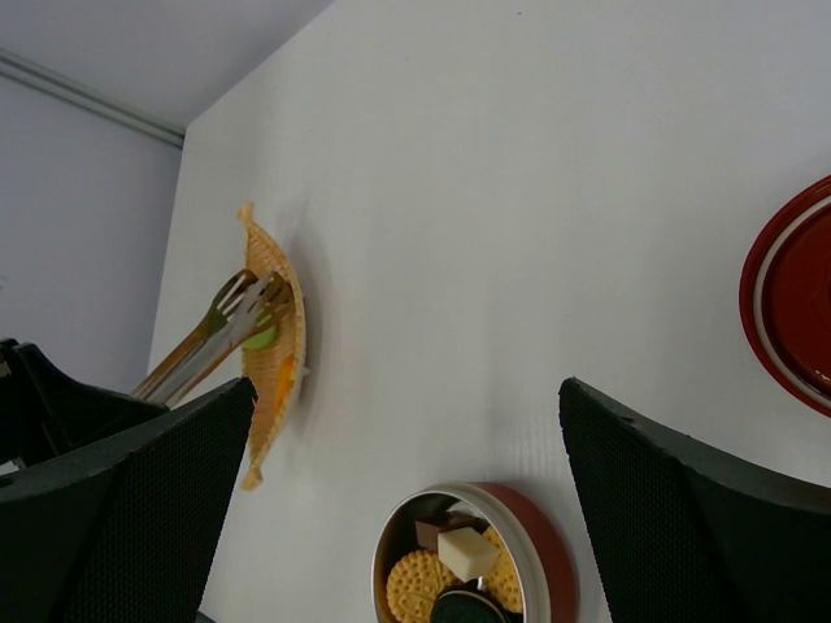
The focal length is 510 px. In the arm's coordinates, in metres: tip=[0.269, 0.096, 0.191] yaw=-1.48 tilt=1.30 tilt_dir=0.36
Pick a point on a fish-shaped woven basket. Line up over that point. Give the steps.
Fish-shaped woven basket: at (273, 366)
Where the gripper would land: (638, 430)
Gap right in the picture ≈ -0.350 m
Gap up in the picture ≈ 0.086 m
Picture right, in the arm's axes = (cos(yaw), sin(yaw)) = (cos(-1.48), sin(-1.48)) = (0.091, -0.996)
Picture up, in the arm's axes = (-sin(yaw), cos(yaw)) = (0.996, 0.091)
Move = gap right × picture right + gap up × picture up = -0.350 × (0.091, -0.996) + 0.086 × (0.996, 0.091) = (0.054, 0.356) m
New position = tip + move = (0.269, 0.096) + (0.054, 0.356) = (0.323, 0.452) m
Distance to move = √(0.054² + 0.356²) = 0.360 m
Lined up to begin with (within 0.02 m)? 0.360 ≥ 0.02, so no
